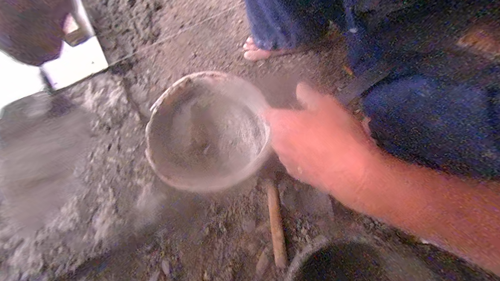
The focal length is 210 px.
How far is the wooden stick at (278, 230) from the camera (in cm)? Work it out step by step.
Opposite edges: (271, 181), (282, 269)
Actual span: about 21.3 cm
Span in pixels = sqrt((282 - 271)^2 + (269 - 181)^2) = 89 px
Distance from the camera = focal length * actual span / span in pixels = 210 * 21.3 / 89 = 50.3 cm
